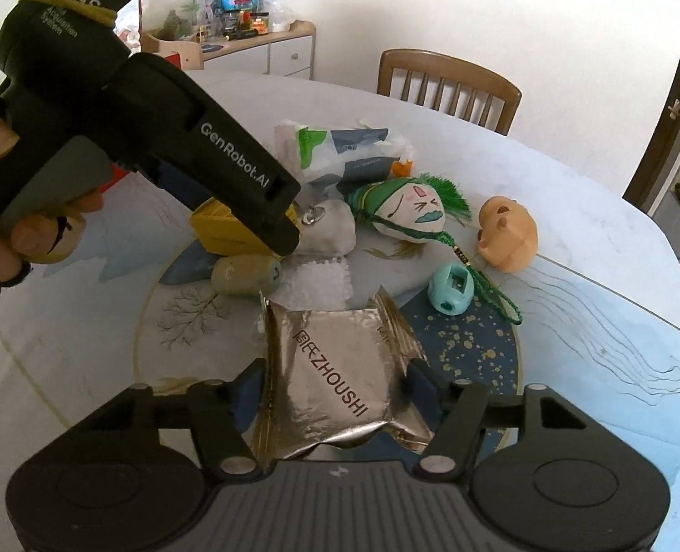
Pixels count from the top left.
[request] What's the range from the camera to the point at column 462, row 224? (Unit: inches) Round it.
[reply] Roughly 11 inches from the viewpoint.
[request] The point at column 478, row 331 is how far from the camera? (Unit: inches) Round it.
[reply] Close to 8 inches.
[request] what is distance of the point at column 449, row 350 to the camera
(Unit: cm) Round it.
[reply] Depth: 19 centimetres.
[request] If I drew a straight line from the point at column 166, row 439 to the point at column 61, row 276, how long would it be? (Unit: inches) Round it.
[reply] Around 7 inches.
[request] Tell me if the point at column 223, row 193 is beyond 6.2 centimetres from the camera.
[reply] Yes.
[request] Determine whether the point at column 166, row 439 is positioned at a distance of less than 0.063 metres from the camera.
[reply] No.
